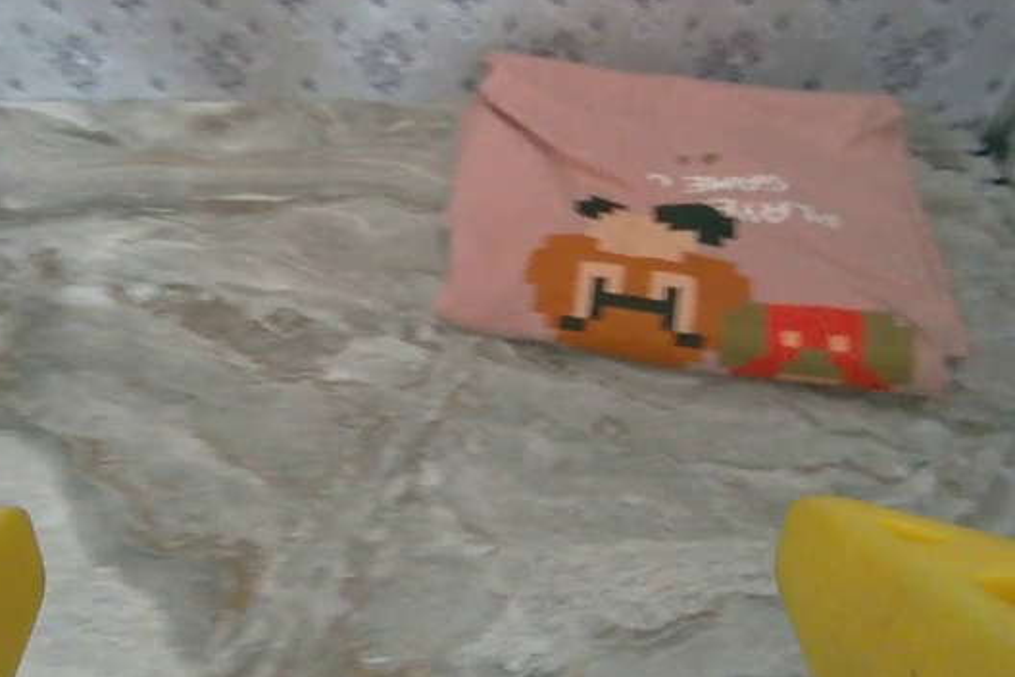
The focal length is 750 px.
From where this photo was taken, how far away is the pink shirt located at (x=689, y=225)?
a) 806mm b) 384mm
b
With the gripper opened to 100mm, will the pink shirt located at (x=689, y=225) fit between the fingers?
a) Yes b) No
b
